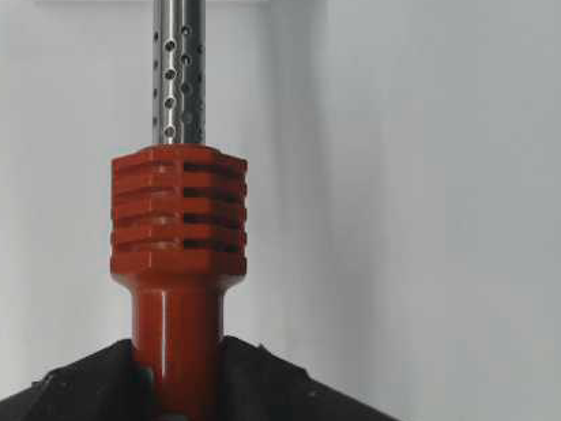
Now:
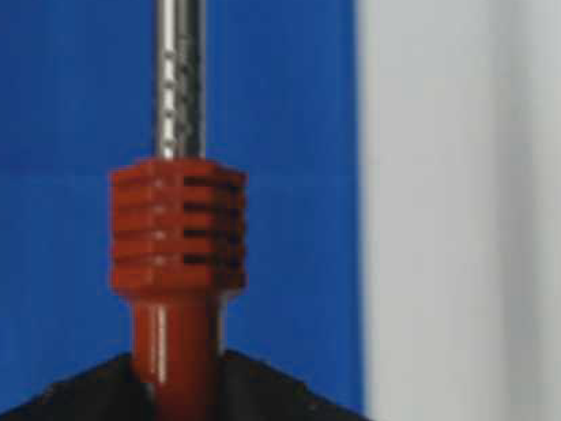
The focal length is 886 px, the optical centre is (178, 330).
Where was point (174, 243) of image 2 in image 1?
moved
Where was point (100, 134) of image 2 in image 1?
out of view
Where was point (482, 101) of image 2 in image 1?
out of view
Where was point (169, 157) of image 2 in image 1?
moved
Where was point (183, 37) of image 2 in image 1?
moved
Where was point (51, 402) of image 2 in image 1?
on the gripper
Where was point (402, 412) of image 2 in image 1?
out of view
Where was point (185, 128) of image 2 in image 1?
moved
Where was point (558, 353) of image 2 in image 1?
out of view
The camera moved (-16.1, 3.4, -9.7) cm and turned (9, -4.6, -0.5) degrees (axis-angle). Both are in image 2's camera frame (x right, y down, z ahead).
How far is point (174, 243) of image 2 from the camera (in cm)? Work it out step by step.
Match in image 1: it moved, so can't triangulate
Depth by eye ≈ 14.7 cm
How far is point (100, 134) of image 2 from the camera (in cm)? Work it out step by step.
Match in image 1: out of view, so can't triangulate
Depth by eye ≈ 31.5 cm
